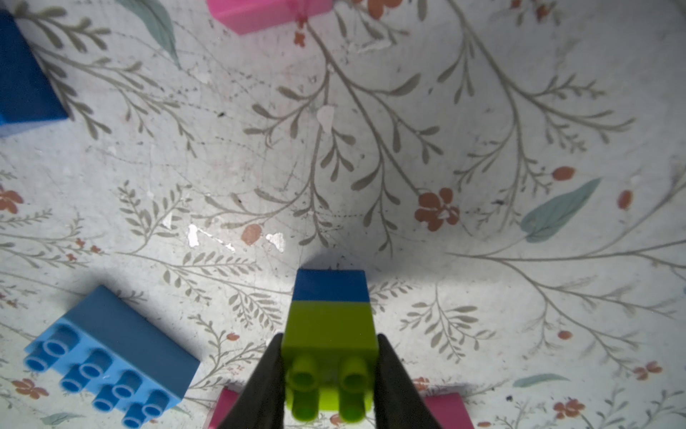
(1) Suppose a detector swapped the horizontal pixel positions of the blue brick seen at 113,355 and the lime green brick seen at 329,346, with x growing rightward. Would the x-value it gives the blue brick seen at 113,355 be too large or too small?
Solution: Too large
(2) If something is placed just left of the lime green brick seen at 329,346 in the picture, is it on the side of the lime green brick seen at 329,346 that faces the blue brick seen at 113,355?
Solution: Yes
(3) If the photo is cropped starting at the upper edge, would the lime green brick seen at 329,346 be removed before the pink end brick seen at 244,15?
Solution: No
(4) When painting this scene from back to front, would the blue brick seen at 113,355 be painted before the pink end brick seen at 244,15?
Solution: Yes
